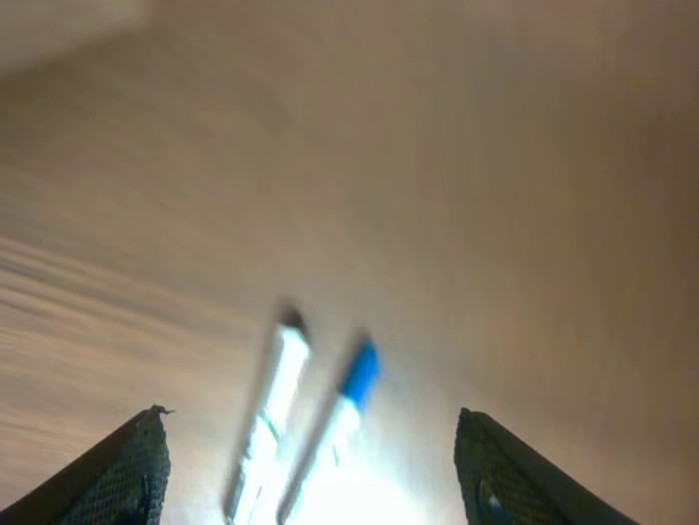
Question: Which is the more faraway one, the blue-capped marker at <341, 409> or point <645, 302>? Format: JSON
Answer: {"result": "point <645, 302>"}

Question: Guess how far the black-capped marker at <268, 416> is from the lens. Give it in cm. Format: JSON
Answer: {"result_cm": 30.5}

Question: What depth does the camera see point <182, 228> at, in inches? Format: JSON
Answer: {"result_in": 11.1}

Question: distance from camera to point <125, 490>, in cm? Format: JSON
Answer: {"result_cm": 7.2}

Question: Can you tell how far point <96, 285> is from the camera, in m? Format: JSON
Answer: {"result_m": 0.268}

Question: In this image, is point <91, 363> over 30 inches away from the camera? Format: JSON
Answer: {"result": false}

